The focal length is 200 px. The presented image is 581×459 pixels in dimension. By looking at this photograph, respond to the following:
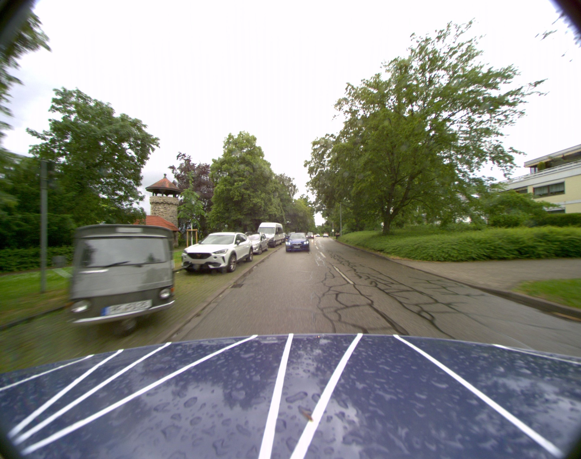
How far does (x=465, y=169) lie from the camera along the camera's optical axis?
1307 cm

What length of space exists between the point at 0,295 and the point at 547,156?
43192 mm

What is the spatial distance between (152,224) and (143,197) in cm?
680

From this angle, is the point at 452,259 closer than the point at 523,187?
Yes

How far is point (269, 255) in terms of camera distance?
14.4 metres

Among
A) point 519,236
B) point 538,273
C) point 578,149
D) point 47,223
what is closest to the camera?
point 538,273

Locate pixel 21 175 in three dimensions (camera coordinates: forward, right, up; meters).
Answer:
(4.24, -5.61, 1.17)

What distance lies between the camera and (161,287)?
323 cm

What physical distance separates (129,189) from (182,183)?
61.9 feet

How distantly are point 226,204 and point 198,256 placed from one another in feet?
69.1

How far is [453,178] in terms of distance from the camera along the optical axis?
13.9 metres

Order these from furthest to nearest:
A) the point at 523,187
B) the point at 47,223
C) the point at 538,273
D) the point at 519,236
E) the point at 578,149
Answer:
1. the point at 523,187
2. the point at 578,149
3. the point at 47,223
4. the point at 519,236
5. the point at 538,273

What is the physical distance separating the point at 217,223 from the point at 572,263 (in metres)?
28.3

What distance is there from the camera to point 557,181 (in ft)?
71.5

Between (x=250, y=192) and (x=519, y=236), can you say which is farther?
(x=250, y=192)

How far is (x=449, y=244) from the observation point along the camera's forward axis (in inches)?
404

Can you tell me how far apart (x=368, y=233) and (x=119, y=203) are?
27.4 metres

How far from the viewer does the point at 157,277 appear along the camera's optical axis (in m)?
3.28

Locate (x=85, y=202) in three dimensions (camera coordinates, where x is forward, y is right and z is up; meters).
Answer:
(14.50, -14.69, 2.06)

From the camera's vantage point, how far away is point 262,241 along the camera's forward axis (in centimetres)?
1452

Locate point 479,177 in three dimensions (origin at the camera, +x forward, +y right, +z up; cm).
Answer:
(1385, 1273, 367)

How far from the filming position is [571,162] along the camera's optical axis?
21.3 m
